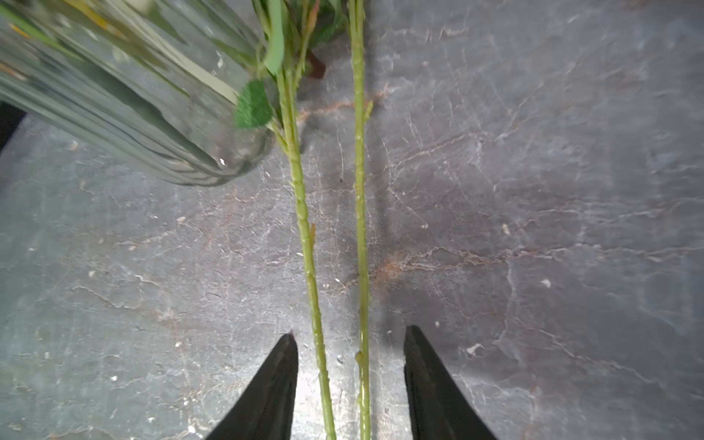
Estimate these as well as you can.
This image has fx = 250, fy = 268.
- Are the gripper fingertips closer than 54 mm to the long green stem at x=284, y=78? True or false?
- False.
